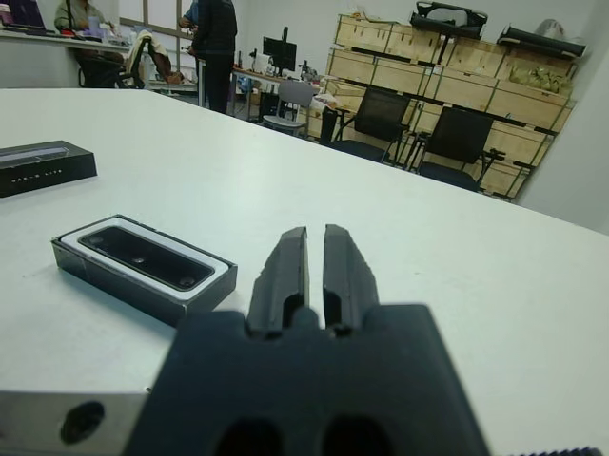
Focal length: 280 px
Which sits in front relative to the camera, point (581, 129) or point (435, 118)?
Point (581, 129) is closest.
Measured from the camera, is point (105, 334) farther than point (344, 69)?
no
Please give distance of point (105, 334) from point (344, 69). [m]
Just about 3.490 meters.
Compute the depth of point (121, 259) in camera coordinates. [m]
The camera is 0.174 meters from point (121, 259).
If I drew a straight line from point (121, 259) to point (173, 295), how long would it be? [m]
I'd say 0.049 meters.
